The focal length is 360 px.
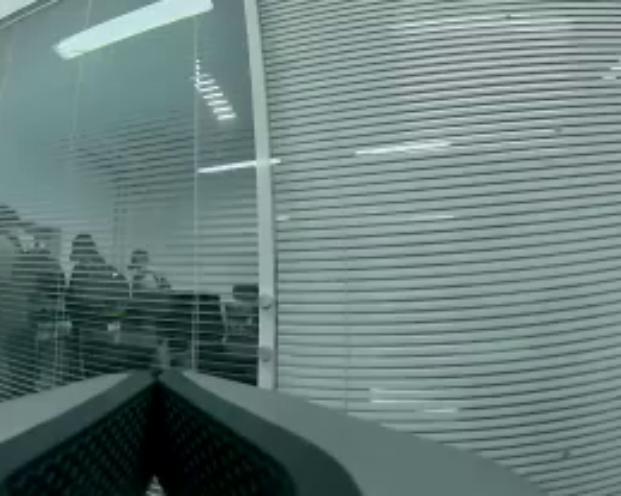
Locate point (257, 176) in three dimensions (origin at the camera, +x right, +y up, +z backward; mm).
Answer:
(-104, 148, -738)

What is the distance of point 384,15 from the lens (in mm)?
746

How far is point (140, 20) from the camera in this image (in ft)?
2.671

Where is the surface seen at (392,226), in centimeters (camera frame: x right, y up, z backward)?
(15.3, 3.9, -71.4)

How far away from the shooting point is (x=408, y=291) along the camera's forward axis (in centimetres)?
70.0

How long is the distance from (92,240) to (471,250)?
2.689 feet

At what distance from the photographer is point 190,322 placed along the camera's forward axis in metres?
0.738

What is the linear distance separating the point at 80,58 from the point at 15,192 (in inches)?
18.11

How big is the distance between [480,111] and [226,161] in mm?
529

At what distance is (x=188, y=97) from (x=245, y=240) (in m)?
0.380

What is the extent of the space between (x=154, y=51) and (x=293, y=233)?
0.607m

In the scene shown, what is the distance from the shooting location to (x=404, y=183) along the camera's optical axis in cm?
71.8

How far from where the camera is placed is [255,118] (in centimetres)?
74.5

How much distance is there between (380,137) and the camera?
72.9 cm

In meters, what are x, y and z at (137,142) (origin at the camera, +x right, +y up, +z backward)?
(-0.407, 0.259, -0.784)

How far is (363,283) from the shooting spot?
2.329 feet

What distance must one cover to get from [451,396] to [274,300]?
37.2 centimetres

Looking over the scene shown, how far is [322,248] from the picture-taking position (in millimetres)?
723
